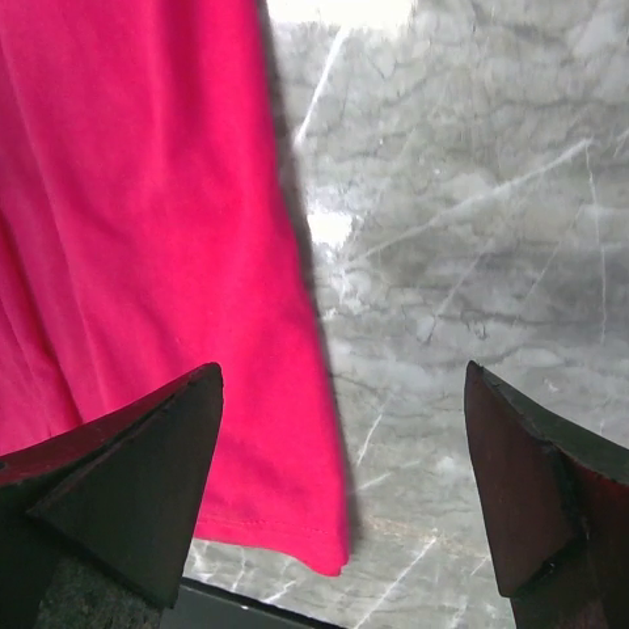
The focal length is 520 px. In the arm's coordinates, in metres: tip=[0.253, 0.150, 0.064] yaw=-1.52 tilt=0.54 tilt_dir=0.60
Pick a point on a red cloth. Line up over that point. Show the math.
Red cloth: pixel (114, 245)
Where the gripper would land: (388, 305)
Gap right in the picture ≈ -0.109 m
Gap up in the picture ≈ 0.019 m
Picture right, in the arm's axes = (cos(yaw), sin(yaw)) = (cos(-1.52), sin(-1.52)) = (0.051, -0.999)
Picture up, in the arm's axes = (-sin(yaw), cos(yaw)) = (0.999, 0.051)
Move = gap right · picture right + gap up · picture up = -0.109 · (0.051, -0.999) + 0.019 · (0.999, 0.051) = (0.013, 0.110) m
Goal = tip + move = (0.253, 0.150) + (0.013, 0.110) = (0.266, 0.260) m
Length of the move = √(0.013² + 0.110²) = 0.111 m
Lined up already (within 0.02 m)? 0.111 ≥ 0.02, so no
